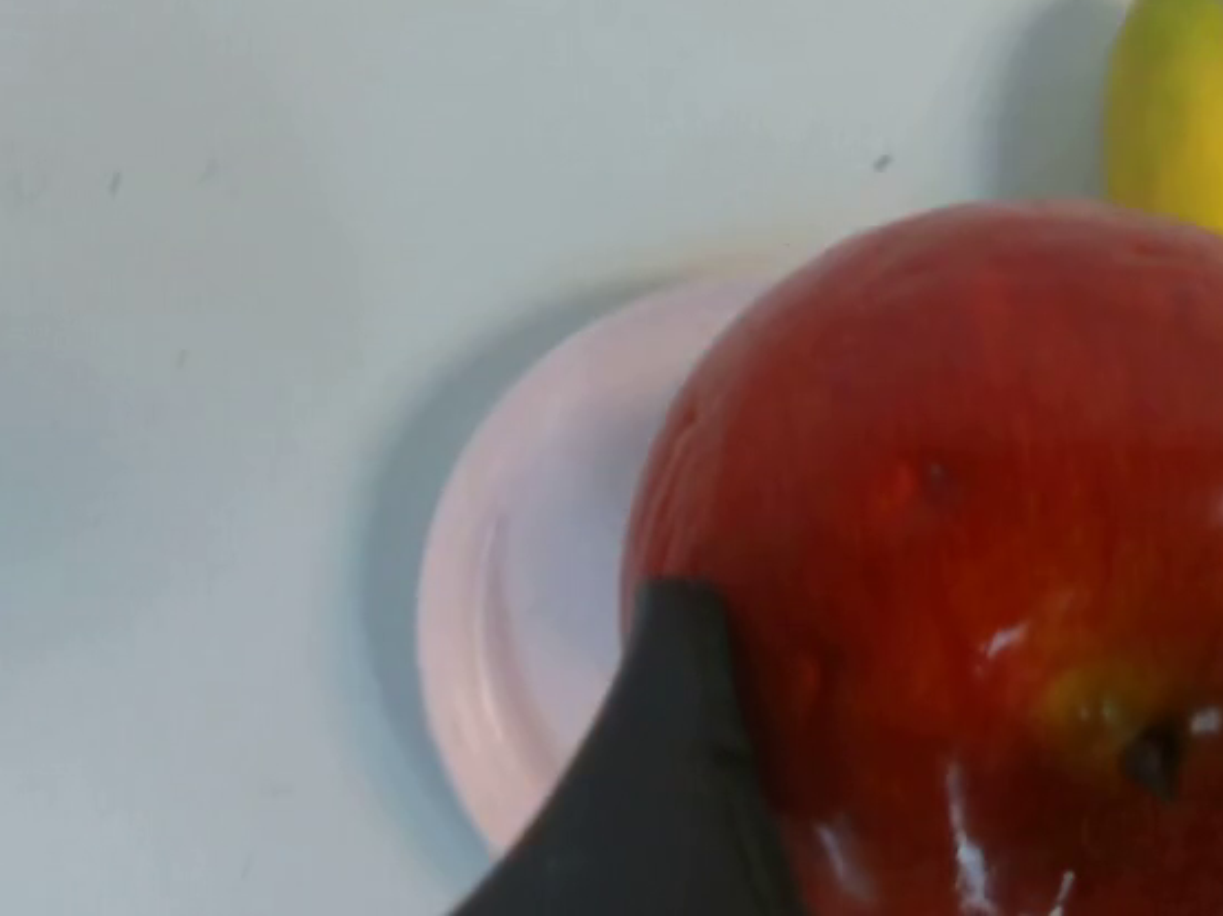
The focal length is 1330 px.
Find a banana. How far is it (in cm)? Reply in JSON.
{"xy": [1197, 153], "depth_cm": 29.1}
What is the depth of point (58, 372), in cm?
38.5
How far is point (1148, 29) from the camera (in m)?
0.30
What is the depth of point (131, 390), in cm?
38.1
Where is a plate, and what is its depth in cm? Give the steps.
Location: (518, 638)
Endpoints: (451, 778), (639, 300)
Apparent span = √((639 - 451)² + (778 - 300)²) = 514 px
True span ≈ 13.2 cm
Depth = focal length × true span / apparent span = 1330 × 13.2 / 514 = 34.2 cm
